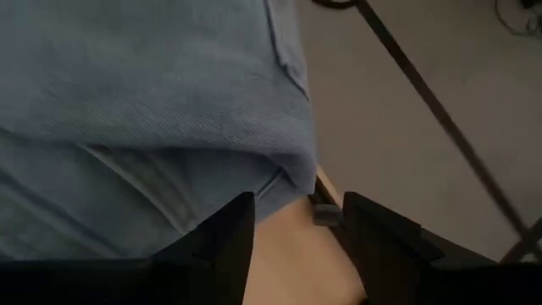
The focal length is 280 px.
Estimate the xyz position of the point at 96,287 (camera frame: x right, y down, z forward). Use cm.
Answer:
(-2.4, 1.8, 3.6)

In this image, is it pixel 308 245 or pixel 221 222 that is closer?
pixel 221 222

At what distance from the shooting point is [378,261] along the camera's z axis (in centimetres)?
7.7

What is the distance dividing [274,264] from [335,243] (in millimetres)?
78

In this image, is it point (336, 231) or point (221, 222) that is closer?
point (221, 222)

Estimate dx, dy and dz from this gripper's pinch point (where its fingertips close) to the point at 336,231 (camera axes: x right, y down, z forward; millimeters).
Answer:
(64, 74, 215)

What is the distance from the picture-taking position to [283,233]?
32.1 centimetres

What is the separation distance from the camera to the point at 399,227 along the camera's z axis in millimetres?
73

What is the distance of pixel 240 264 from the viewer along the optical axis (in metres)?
0.080

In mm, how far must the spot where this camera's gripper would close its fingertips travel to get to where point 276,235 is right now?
224

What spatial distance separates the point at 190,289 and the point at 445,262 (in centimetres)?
5.0

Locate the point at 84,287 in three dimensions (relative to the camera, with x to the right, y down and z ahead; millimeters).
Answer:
(-25, 18, 36)

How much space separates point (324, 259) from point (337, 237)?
3.0 cm

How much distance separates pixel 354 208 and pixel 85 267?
0.255 feet

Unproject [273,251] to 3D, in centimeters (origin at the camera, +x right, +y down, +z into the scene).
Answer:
(-0.1, 11.3, 31.8)

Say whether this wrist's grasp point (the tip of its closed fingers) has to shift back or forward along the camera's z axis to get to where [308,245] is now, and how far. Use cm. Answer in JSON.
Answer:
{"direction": "forward", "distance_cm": 21.5}

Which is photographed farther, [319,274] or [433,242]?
[319,274]

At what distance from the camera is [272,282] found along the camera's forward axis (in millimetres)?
312

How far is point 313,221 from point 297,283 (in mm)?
75

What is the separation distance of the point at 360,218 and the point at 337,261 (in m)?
0.269

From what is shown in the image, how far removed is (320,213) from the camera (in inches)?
12.02

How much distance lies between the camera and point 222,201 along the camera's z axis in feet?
0.566

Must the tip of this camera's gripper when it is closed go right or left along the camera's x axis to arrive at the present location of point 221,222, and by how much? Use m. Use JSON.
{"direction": "left", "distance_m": 0.025}

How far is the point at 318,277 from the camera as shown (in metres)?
0.322

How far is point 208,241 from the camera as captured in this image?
0.214 ft
